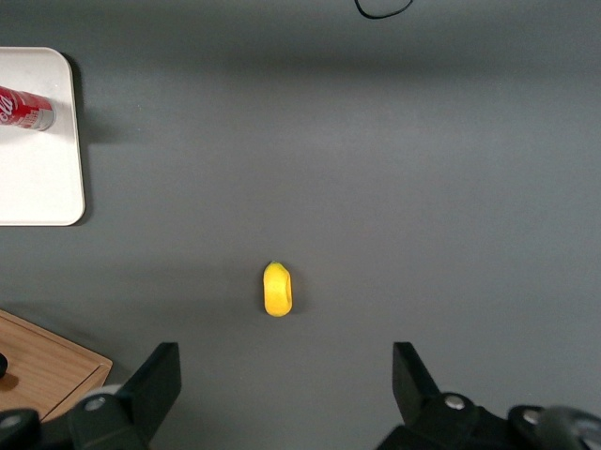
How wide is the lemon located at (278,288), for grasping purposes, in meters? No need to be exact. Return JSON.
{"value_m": 0.05}
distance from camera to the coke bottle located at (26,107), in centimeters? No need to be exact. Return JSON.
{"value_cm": 49}
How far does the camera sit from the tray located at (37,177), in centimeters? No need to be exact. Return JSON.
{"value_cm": 57}
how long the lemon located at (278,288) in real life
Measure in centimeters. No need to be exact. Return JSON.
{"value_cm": 9}
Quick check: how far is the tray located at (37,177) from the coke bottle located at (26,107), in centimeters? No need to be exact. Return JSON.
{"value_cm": 12}
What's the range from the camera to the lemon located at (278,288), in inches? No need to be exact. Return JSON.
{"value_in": 22}
